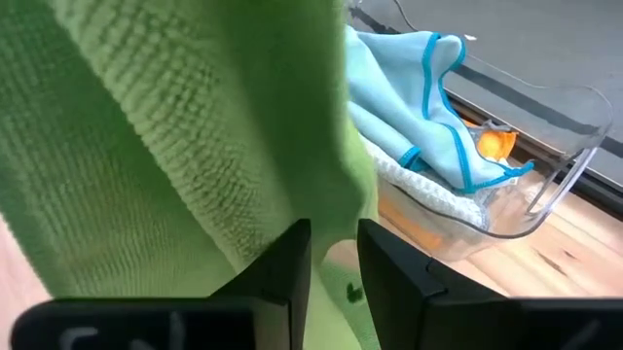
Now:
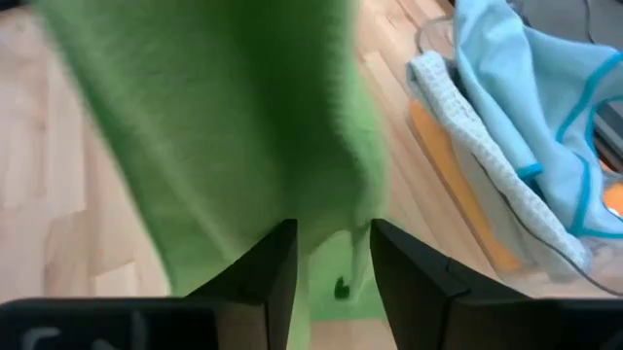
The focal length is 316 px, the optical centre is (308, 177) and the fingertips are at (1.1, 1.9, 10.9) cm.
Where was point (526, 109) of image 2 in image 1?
[386, 101]
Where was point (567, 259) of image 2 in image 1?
[467, 223]
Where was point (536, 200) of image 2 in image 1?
[424, 181]
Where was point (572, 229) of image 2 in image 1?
[466, 189]
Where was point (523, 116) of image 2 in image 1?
[386, 108]
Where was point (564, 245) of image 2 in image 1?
[460, 212]
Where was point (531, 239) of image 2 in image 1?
[436, 216]
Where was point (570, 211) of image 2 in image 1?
[459, 174]
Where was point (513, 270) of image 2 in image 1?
[439, 245]
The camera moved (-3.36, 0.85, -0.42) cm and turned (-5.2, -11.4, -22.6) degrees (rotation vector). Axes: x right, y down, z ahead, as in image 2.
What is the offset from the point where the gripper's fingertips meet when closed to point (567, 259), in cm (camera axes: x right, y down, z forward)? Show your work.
In image 1: (467, 223)
Lens distortion: small
Without the rotation = (467, 223) rotated by (5.2, 11.4, 22.6) degrees = (521, 275)
Disparity in x = 521 - 567 = -46 px
Pixels from centre = 521 - 308 = 213 px
Depth = (focal length * move right - pixels from centre * move ahead) / disparity = (316 * (-3.36) - 213 * (-0.42)) / (-46) = (-1061.76 - (-89.46)) / (-46) = -972.3 / (-46) = 21.1 cm
Right of the camera ≈ 17.5 cm
Down from the camera ≈ 5.6 cm
Offset = (right, down, depth) - fingertips = (17.5, 5.6, 21.1) - (1.1, 1.9, 10.9) = (16.4, 3.7, 10.2) cm
Between the fingers? no
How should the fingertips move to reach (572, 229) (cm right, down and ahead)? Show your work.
In image 1: (466, 189)
Lens distortion: small, but the parallax is too slight for a reliable depth
Depth by eye ≈ 26.2 cm
Right of the camera ≈ 22.2 cm
Down from the camera ≈ 4.4 cm
Offset = (right, down, depth) - fingertips = (22.2, 4.4, 26.2) - (1.1, 1.9, 10.9) = (21.1, 2.5, 15.3) cm
Between the fingers? no
